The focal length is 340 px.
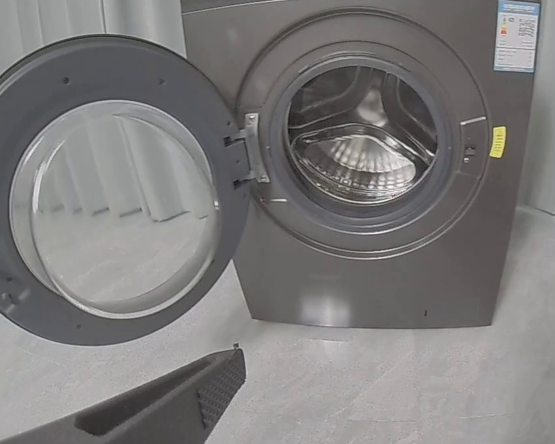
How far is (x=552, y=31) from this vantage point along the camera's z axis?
2.402 feet

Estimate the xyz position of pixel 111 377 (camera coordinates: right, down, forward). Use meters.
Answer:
(-0.437, 0.387, 0.837)

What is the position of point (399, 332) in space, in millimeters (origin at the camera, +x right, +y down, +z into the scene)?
(283, 278, 781)

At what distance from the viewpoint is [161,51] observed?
46.4 cm

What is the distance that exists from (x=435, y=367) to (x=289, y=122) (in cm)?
61.1

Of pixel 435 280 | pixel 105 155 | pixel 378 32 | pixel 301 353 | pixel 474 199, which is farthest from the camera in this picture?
pixel 105 155

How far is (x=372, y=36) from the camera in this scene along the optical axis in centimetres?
46.8

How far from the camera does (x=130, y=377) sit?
82.8 centimetres

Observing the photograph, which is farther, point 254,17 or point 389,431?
point 389,431

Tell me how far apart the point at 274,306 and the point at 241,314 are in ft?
0.478

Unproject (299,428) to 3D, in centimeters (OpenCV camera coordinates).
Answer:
(2.1, 41.4, 64.3)

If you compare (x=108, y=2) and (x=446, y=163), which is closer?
(x=446, y=163)

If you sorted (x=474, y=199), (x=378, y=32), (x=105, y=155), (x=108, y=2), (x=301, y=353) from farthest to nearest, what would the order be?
1. (x=105, y=155)
2. (x=108, y=2)
3. (x=301, y=353)
4. (x=474, y=199)
5. (x=378, y=32)

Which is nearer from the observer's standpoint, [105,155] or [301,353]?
[301,353]

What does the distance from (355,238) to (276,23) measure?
0.421m

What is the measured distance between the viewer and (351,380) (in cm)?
70.9

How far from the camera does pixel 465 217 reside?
0.563m

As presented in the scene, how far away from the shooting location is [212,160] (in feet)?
1.882

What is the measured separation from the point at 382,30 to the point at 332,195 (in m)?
0.353

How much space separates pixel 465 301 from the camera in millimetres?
667

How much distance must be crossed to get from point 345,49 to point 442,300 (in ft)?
1.832

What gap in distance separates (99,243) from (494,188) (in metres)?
1.432

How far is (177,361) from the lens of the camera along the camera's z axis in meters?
0.849
